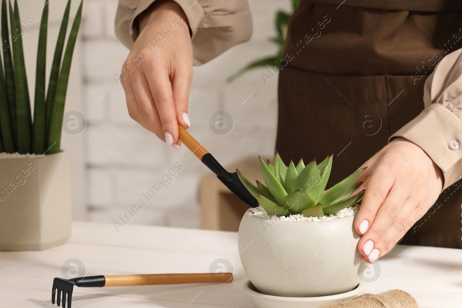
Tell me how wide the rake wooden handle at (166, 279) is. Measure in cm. 1.2 cm.
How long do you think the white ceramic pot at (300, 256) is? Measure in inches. 4.9 in.
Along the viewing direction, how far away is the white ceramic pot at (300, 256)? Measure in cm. 84.3 cm.
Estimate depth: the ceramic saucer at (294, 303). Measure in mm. 864 mm.
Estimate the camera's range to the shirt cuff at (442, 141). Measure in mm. 968 mm.
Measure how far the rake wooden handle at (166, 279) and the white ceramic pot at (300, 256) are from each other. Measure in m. 0.201 m.
